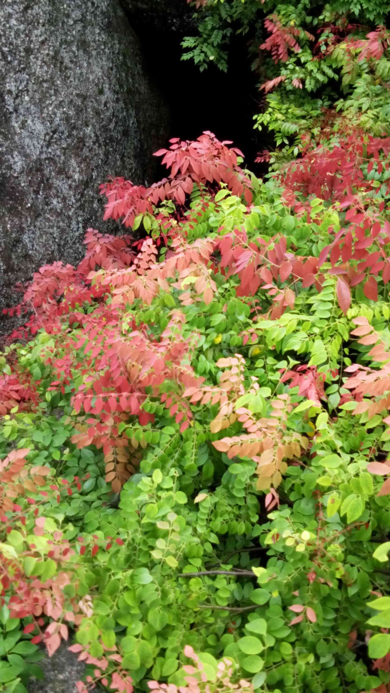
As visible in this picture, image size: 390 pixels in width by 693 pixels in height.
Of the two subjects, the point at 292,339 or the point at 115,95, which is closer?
the point at 292,339

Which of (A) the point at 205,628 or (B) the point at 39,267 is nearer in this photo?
(A) the point at 205,628

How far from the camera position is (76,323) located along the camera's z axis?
325cm

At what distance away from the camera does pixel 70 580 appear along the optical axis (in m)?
1.57

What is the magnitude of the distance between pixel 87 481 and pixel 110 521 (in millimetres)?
330

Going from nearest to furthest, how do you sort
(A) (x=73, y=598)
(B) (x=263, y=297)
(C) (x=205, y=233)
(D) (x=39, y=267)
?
(A) (x=73, y=598), (B) (x=263, y=297), (C) (x=205, y=233), (D) (x=39, y=267)

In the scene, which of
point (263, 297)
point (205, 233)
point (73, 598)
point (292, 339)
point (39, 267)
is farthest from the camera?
point (39, 267)

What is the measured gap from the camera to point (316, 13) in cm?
435

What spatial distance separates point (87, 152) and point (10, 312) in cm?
174

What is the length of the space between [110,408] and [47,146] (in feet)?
9.46

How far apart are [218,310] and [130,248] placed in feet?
6.86

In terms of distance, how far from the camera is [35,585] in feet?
4.83

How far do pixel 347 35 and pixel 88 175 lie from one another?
8.18 feet

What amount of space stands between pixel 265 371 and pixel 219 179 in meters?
1.24

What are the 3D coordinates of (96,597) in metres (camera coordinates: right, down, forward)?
(-0.33, 0.85, 1.65)

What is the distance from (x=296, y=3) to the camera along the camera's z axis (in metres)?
4.29

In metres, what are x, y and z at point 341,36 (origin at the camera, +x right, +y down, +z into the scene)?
(1.26, -2.68, 4.21)

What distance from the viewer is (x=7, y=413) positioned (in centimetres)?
291

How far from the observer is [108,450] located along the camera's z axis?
6.97 feet

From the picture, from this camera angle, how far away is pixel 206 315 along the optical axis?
2379 mm

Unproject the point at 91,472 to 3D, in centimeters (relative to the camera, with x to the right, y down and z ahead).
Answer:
(-50, 61, 235)

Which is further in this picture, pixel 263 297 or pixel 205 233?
pixel 205 233

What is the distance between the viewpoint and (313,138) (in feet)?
13.8
